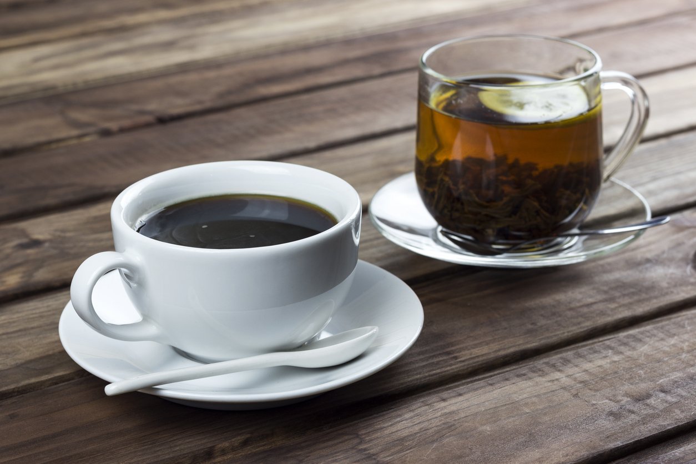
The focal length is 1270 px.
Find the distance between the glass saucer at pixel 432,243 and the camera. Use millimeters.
638 mm
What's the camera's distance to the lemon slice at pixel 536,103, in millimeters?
601 mm
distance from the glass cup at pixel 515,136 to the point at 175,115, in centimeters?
30.7 cm
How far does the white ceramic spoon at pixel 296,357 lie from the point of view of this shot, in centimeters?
51.5 cm
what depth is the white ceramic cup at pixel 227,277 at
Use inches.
19.7 in
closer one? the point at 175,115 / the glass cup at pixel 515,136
the glass cup at pixel 515,136
